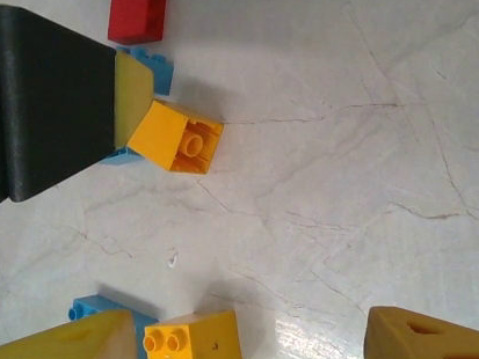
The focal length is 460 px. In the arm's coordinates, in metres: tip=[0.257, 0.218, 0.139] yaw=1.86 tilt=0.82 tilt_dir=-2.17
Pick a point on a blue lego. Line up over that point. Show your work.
Blue lego: pixel (162, 68)
Going straight down, the gripper lands at: (414, 276)
Gap right in the image ≈ -0.142 m
Gap up in the image ≈ 0.123 m
Image right, in the arm's axes = (cos(yaw), sin(yaw)) = (cos(1.86), sin(1.86)) = (-0.285, 0.958)
Image up, in the arm's axes = (-sin(yaw), cos(yaw)) = (-0.958, -0.285)
Move = gap right × image right + gap up × image up = -0.142 × (-0.285, 0.958) + 0.123 × (-0.958, -0.285) = (-0.077, -0.171) m
New position = tip + move = (0.257, 0.218) + (-0.077, -0.171) = (0.180, 0.047) m
Distance to move = √((-0.077)² + (-0.171)²) = 0.188 m
Lined up before the move (within 0.02 m)? 0.188 ≥ 0.02, so no
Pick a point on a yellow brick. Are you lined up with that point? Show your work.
Yellow brick: pixel (191, 349)
Going straight down, the gripper lands at: (414, 276)
Gap right in the image ≈ -0.097 m
Gap up in the image ≈ -0.036 m
Image right, in the arm's axes = (cos(yaw), sin(yaw)) = (cos(1.86), sin(1.86)) = (-0.285, 0.958)
Image up, in the arm's axes = (-sin(yaw), cos(yaw)) = (-0.958, -0.285)
Move = gap right × image right + gap up × image up = -0.097 × (-0.285, 0.958) + (-0.036) × (-0.958, -0.285) = (0.062, -0.083) m
New position = tip + move = (0.257, 0.218) + (0.062, -0.083) = (0.319, 0.135) m
Distance to move = √(0.062² + (-0.083)²) = 0.104 m
Lined up (within 0.02 m)? 0.104 ≥ 0.02, so no
